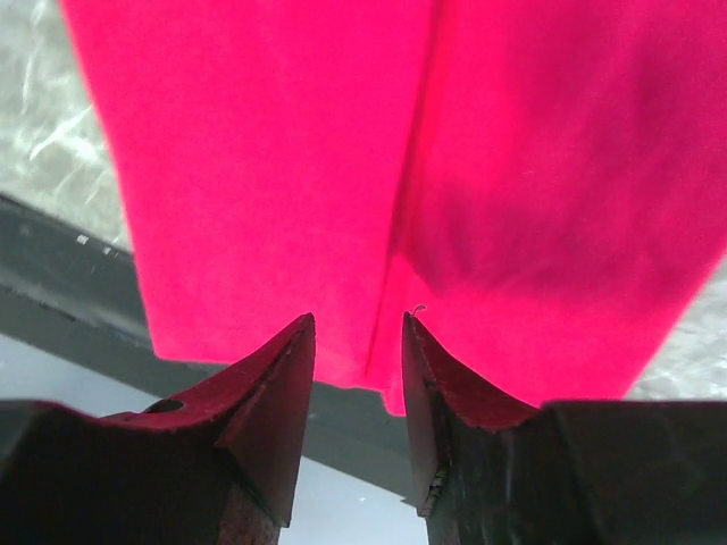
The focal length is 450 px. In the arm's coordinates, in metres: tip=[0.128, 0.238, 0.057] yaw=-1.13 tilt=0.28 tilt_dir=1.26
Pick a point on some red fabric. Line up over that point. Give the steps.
Red fabric: at (551, 220)
Going straight down, the gripper lands at: (382, 247)
Offset right in the picture: about 0.063 m
Offset up in the picture: about 0.018 m
Picture right, in the arm's axes = (cos(yaw), sin(yaw)) = (cos(-1.13), sin(-1.13)) = (0.427, -0.904)
Picture up, in the arm's axes = (-sin(yaw), cos(yaw)) = (0.904, 0.427)
Move = offset right * picture right + offset up * picture up = 0.063 * (0.427, -0.904) + 0.018 * (0.904, 0.427) = (0.043, -0.049) m
Target = tip + move = (0.128, 0.238) + (0.043, -0.049) = (0.171, 0.189) m
Length of the move = sqrt(0.043^2 + (-0.049)^2) = 0.065 m
Lined up before moving (within 0.02 m)? 0.065 >= 0.02, so no
